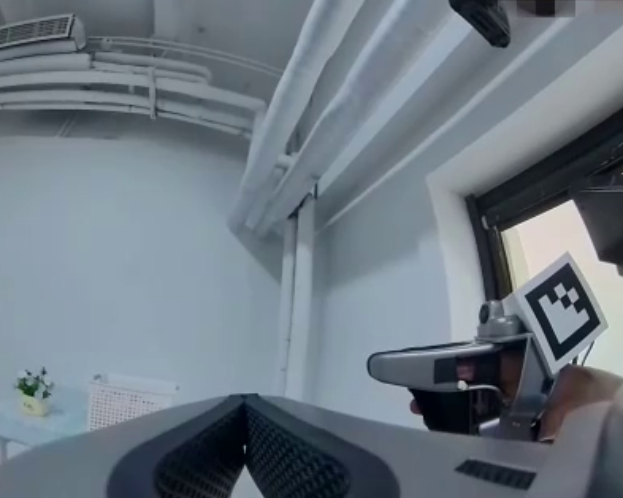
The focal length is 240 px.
Relative to the camera, the surface at (143, 308) sits at a depth of 1.17 m.
The z-distance from the camera to the surface at (349, 262) is 1.26 m.
The surface at (284, 59) lies at roughly 1.58 m from the camera.
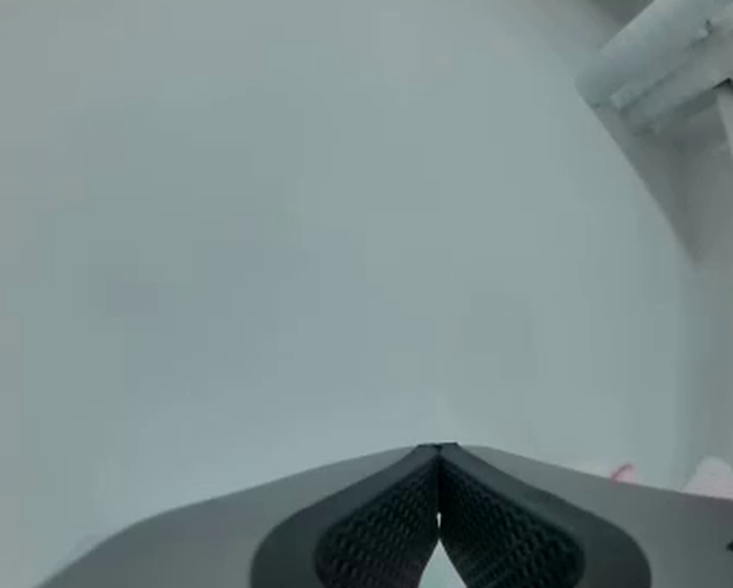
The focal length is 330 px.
Relative to the camera, the surface at (504, 161) sits at a depth of 0.67 m.
The z-distance from the camera to the surface at (476, 315) is 0.61 m.
The surface at (586, 378) lies at roughly 0.63 m from the camera.
